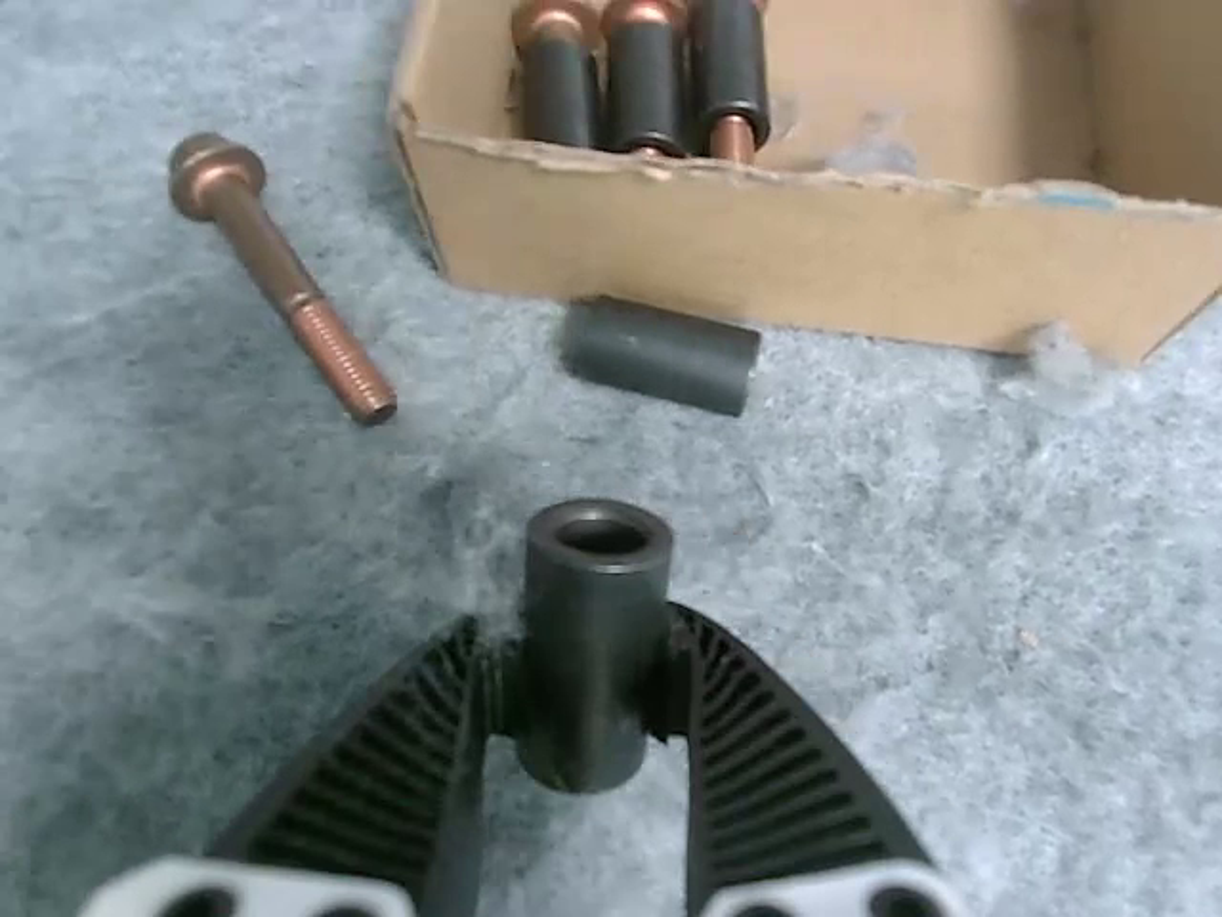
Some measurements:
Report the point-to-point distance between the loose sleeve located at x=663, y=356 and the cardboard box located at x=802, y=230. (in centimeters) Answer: 3.4
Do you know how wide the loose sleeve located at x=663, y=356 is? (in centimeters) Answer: 1.7
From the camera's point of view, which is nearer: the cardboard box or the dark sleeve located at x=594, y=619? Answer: dark sleeve
